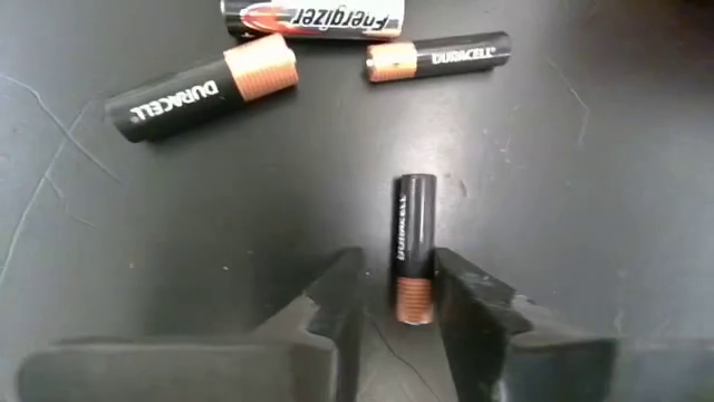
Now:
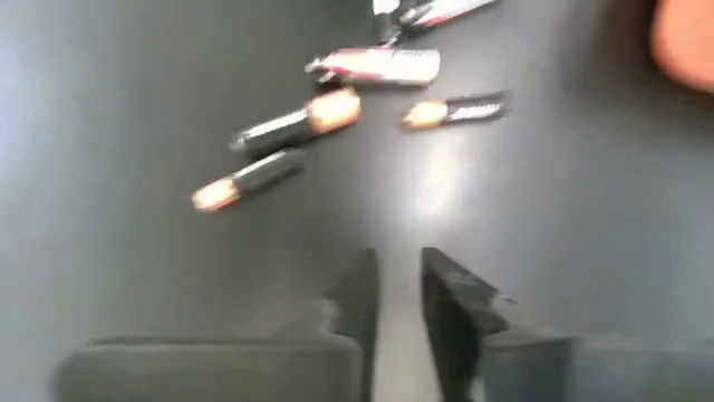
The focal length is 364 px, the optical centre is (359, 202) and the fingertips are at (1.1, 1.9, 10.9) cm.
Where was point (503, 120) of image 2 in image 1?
[506, 69]
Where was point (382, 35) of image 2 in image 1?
out of view
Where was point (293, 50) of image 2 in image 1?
out of view
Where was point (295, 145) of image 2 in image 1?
[208, 121]
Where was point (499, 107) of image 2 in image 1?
[499, 51]
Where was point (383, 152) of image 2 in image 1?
[338, 120]
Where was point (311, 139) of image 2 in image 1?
[231, 112]
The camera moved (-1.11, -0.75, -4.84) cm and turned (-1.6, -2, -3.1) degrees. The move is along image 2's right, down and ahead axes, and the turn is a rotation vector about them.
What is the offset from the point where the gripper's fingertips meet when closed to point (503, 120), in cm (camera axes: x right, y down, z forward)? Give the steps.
In image 1: (506, 69)
Lens distortion: small
Corrected for the turn = (506, 69) rotated by (1.6, 2, 3.1) degrees = (530, 64)
Shift in y = 64 − 120 = -56 px
Pixels from centre = 64 − 202 = -138 px
Depth = (focal length × move down − pixels from centre × move ahead) / shift = (364 × (-0.75) − (-138) × (-4.84)) / (-56) = (-273 − 667.92) / (-56) = -940.92 / (-56) = 16.8 cm
Right of the camera = (x − centre x) × depth / focal length = (503 − 359) × 16.8 / 364 = 6.6 cm
Down from the camera = (y − centre y) × depth / focal length = (120 − 202) × 16.8 / 364 = -3.8 cm
From the fingertips = (right, down, depth) − fingertips = (6.6, -3.8, 16.8) − (1.1, 1.9, 10.9) = (5.5, -5.7, 5.9) cm
Is that point where the fingertips would close? no
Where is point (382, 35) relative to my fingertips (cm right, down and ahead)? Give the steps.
In image 1: out of view, so can't triangulate
Depth by eye ≈ 15.9 cm
Right of the camera = (x − centre x) × depth / focal length = (382 − 359) × 15.9 / 364 = 1.0 cm
Down from the camera = (y − centre y) × depth / focal length = (35 − 202) × 15.9 / 364 = -7.3 cm
From the fingertips = (right, down, depth) − fingertips = (1.0, -7.3, 15.9) − (1.1, 1.9, 10.9) = (-0.1, -9.2, 5.0) cm
Is that point where the fingertips would close? no
